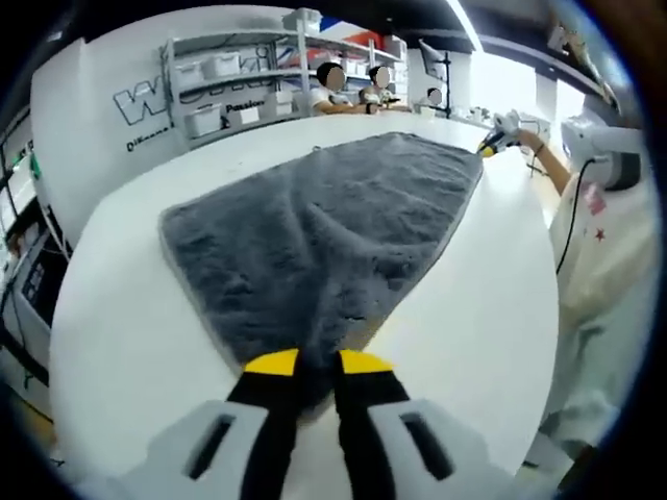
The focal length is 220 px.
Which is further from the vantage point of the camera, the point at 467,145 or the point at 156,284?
the point at 467,145

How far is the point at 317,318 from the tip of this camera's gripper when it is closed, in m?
0.011

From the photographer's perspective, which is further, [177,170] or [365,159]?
[177,170]

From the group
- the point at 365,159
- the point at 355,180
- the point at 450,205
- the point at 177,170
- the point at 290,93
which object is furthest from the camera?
the point at 290,93

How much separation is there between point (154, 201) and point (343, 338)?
1.576ft

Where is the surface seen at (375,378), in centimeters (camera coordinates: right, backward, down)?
(2.0, -7.7, 5.3)

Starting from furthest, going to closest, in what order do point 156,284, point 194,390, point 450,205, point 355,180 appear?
point 355,180 > point 450,205 > point 156,284 > point 194,390

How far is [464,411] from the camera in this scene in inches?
3.25

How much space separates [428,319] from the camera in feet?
0.454

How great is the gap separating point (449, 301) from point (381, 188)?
185 millimetres

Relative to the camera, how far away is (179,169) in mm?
549

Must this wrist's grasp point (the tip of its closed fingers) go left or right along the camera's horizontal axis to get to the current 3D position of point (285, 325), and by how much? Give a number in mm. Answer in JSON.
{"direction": "left", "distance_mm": 24}

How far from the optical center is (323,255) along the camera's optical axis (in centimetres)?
18.2

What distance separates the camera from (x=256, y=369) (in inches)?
3.16

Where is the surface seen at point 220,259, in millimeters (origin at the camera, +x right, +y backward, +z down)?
(-102, -193, 10)

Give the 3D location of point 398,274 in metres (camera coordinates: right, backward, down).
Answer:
(0.057, -0.167, 0.020)

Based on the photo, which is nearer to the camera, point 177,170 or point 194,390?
point 194,390

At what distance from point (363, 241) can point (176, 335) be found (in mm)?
180

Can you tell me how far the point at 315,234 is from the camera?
205 millimetres

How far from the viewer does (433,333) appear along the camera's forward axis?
0.129 m

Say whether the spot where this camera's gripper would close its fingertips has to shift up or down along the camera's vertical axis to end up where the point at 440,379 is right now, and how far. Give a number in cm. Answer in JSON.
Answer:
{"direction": "down", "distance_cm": 2.9}

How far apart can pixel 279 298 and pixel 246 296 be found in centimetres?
2.7

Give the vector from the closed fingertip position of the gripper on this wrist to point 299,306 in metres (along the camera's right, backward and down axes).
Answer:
(-0.016, -0.023, -0.011)

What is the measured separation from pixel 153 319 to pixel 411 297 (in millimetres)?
221

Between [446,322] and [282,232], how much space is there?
0.166 metres

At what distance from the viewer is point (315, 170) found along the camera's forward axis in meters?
0.329

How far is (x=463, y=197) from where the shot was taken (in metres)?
0.269
